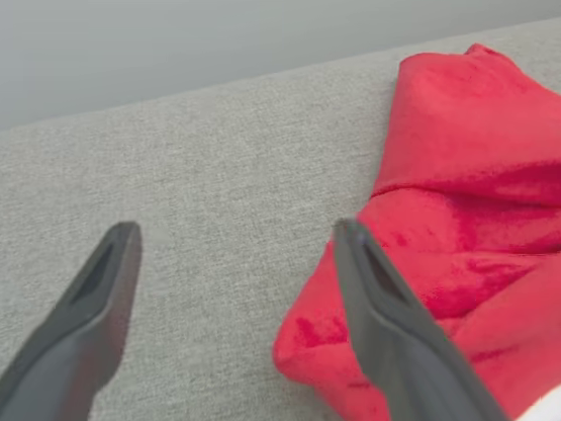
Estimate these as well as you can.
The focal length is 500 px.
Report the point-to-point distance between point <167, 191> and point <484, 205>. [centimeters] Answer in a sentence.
The distance separating point <167, 191> and point <484, 205> is roughly 15.1 cm.
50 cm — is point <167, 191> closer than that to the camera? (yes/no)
Yes.
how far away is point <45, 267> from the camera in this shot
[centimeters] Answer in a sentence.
From the lens, point <45, 267> is about 22.8 cm away.
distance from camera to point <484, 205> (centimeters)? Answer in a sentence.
The image puts point <484, 205> at a depth of 20.5 cm.
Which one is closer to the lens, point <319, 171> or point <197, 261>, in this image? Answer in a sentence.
When point <319, 171> and point <197, 261> are compared by distance to the camera, the closer is point <197, 261>.
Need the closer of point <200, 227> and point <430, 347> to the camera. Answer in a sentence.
Out of point <200, 227> and point <430, 347>, closest to the camera is point <430, 347>.
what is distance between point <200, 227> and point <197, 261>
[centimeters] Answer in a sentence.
Measured in 3D, the distance from point <200, 227> to point <197, 261> is 2.1 cm.
